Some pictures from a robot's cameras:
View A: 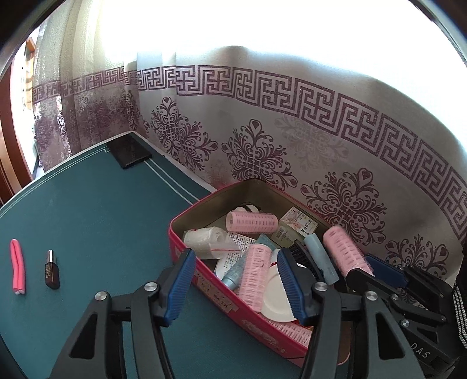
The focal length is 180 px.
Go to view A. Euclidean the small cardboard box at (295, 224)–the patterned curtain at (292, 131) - 5 inches
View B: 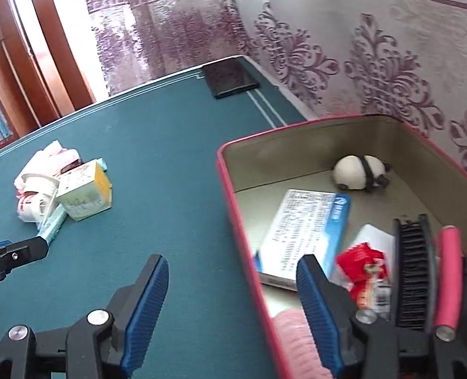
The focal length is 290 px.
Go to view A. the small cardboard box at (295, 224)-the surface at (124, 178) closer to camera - The small cardboard box at (295, 224)
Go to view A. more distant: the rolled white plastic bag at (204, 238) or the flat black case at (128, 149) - The flat black case
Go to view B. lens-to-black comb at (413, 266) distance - 6 inches
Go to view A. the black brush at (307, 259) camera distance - 8 inches
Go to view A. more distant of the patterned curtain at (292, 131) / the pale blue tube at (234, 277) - The patterned curtain
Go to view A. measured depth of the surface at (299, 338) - 5 inches
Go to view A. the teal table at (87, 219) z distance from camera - 9 inches
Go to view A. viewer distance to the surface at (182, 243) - 7 inches
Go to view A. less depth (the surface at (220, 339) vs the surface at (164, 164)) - The surface at (220, 339)
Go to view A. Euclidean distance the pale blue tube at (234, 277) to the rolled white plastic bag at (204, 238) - 2 inches
